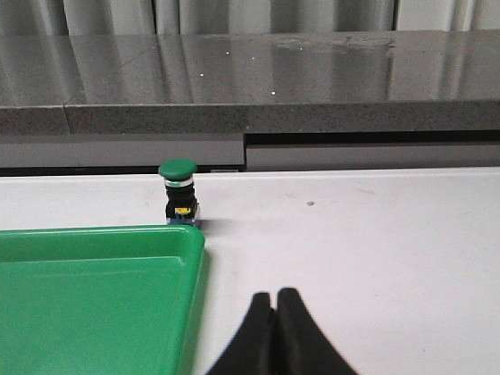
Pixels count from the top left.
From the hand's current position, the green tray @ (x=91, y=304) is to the left.
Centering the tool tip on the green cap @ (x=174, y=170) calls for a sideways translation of 10.1 centimeters to the left.
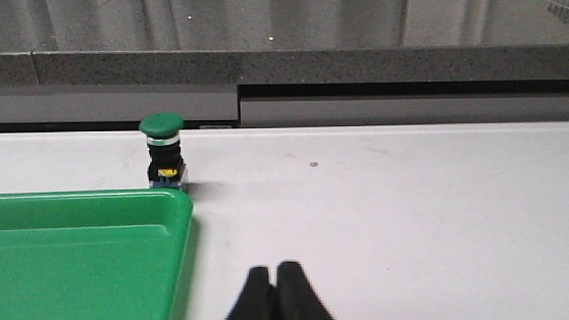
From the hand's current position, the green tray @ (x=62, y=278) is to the left.
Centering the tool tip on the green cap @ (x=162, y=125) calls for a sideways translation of 9.8 centimeters to the left.
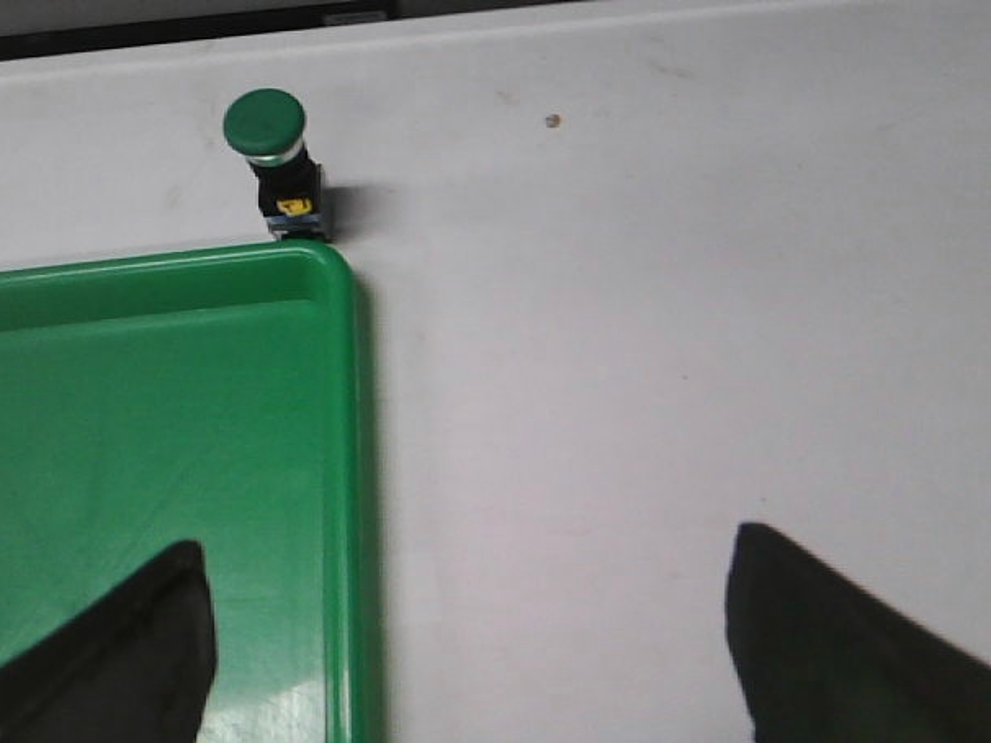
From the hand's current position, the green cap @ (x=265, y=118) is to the left.
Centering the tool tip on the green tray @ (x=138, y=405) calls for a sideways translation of 16.1 centimeters to the left.
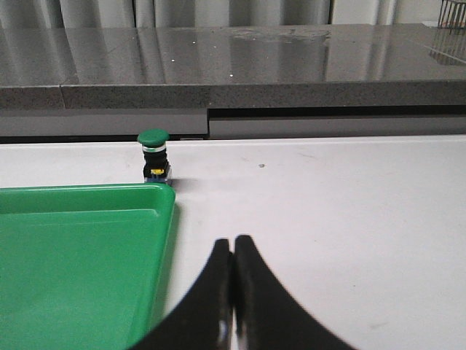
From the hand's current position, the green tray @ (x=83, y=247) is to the left.
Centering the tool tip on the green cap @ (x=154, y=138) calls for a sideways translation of 9.7 centimeters to the left.
